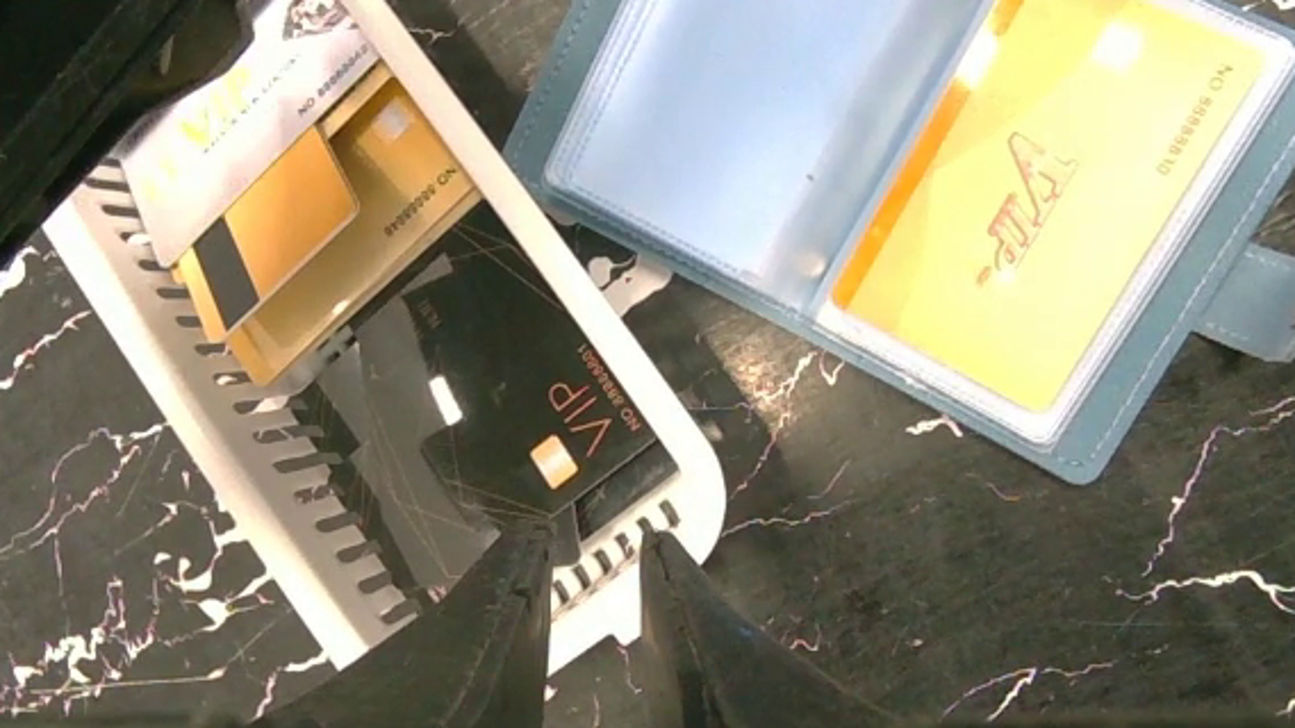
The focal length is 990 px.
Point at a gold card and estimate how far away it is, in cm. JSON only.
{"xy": [1095, 94], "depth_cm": 20.8}
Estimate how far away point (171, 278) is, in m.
0.268
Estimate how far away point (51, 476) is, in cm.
31.3
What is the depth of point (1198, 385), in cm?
21.6
